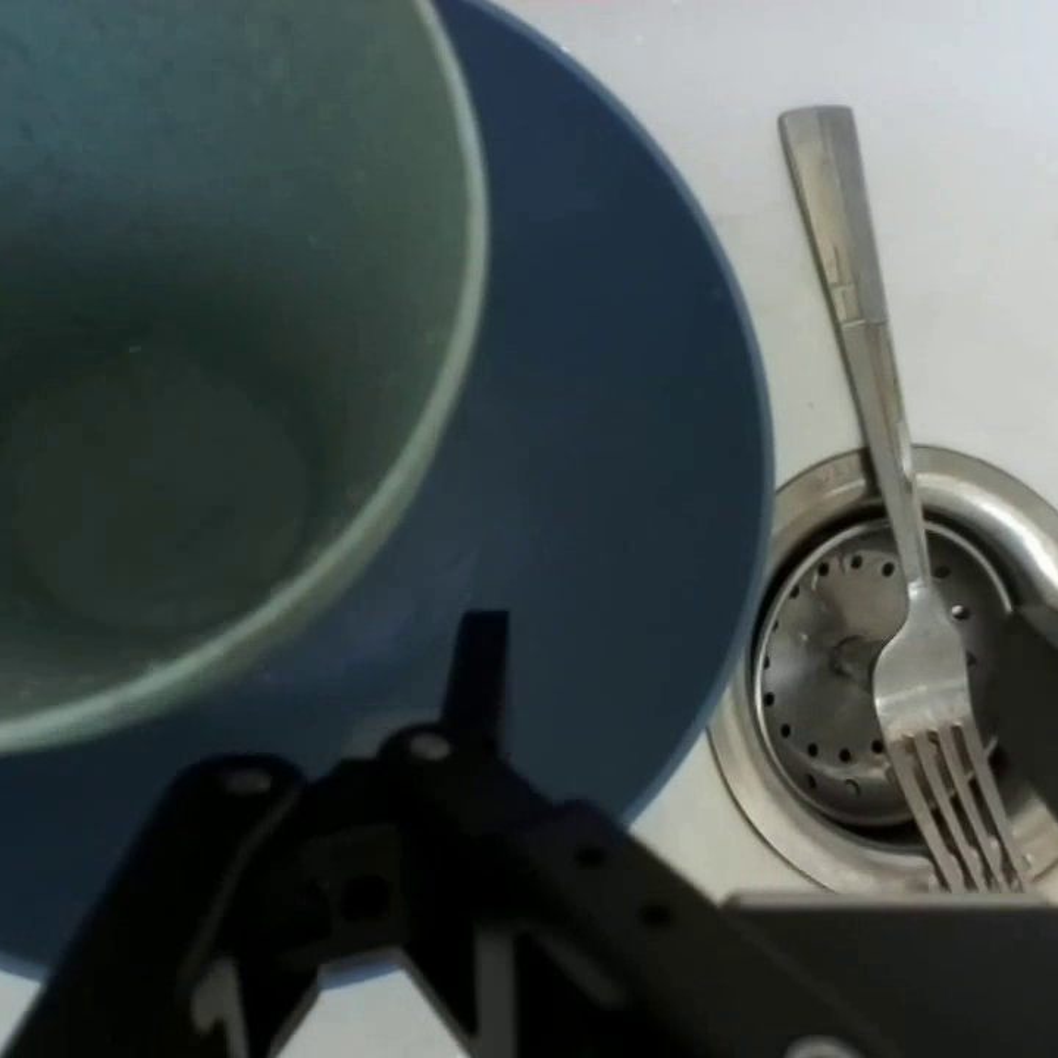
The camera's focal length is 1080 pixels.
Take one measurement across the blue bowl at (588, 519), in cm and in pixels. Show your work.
True size ≈ 16.1 cm
Edge pixels: (0, 968), (707, 229)
Size in the image = √((707 − 0)² + (968 − 229)²) = 1023 px
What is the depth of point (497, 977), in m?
0.100
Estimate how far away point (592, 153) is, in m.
0.194
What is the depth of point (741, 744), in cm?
25.8
